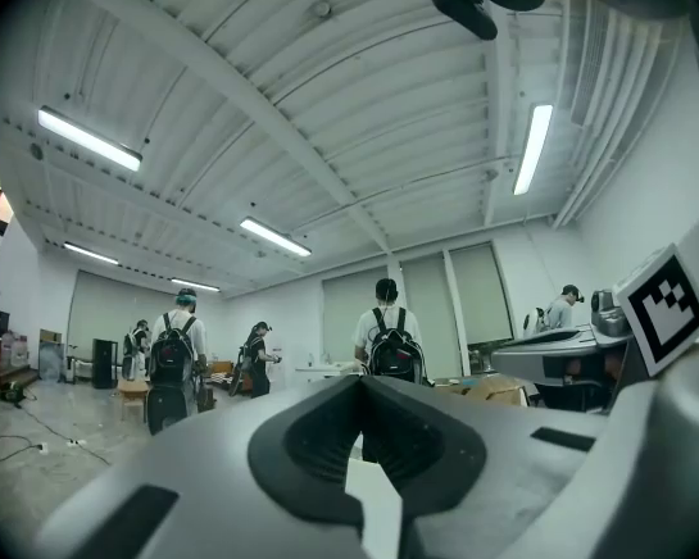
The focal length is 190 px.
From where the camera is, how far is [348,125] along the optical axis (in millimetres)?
1476

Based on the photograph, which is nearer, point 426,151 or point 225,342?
point 426,151

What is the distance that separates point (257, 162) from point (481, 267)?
3.712 meters

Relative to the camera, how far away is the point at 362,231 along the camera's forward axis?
3.215m

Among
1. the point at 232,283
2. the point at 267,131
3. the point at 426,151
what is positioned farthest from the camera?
the point at 232,283

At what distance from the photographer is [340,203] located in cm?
226.1

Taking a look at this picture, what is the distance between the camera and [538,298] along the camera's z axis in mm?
2349

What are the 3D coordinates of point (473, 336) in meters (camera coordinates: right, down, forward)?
(2.096, 0.971, 2.827)

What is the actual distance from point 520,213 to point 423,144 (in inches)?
92.71

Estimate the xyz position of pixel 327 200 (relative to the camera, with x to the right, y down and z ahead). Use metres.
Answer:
(-0.295, -1.048, 2.457)

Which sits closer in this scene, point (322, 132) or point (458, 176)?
point (322, 132)

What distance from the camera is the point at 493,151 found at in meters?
1.519

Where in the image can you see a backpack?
[389, 340]

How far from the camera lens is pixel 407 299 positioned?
3530 millimetres

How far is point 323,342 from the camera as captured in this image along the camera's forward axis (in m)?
3.974

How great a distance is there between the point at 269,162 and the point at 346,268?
2690 millimetres

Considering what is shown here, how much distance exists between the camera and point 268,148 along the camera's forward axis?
161.8cm

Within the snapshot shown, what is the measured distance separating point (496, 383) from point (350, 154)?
108.27 inches
